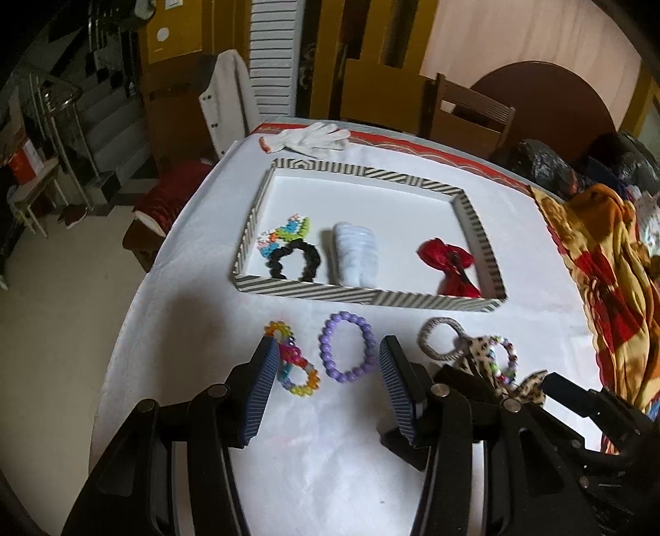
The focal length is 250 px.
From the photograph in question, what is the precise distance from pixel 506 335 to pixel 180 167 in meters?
1.226

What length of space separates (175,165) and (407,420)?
3.938 feet

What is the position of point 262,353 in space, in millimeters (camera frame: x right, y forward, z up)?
(-29, 100, -32)

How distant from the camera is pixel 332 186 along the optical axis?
1.283ft

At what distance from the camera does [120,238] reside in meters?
1.185

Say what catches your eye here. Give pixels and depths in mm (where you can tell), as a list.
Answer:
- striped tray [363,295]: 262 mm
- white glove [309,135]: 477 mm
- orange-red cloth [599,263]
- worktop [288,466]: 180 mm
- rainbow bead bracelet [293,359]
- table [199,297]: 261 mm

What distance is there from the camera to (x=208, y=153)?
879 mm

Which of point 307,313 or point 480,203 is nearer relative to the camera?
point 307,313

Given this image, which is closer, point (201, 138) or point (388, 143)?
point (388, 143)

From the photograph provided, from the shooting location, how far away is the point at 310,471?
0.180 metres

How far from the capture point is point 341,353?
9.77 inches

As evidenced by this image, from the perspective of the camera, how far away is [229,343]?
0.239 m

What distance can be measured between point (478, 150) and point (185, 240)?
1115 mm

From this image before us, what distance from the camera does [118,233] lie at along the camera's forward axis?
120.8 cm

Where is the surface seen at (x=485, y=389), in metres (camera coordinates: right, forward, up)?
(0.162, 0.210, -0.117)

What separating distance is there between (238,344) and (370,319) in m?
0.143

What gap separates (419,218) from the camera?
375 millimetres

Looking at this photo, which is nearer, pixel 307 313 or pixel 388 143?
pixel 307 313
